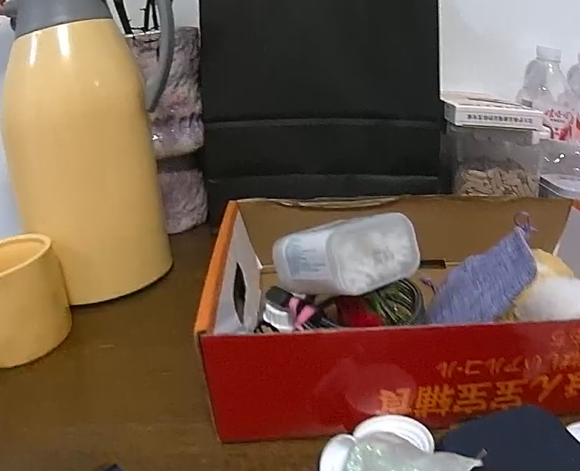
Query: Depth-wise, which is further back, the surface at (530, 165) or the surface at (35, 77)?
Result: the surface at (530, 165)
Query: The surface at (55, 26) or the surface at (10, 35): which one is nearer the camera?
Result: the surface at (55, 26)
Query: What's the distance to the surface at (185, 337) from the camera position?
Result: 0.374 m
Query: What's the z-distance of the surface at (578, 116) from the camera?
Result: 0.576 m
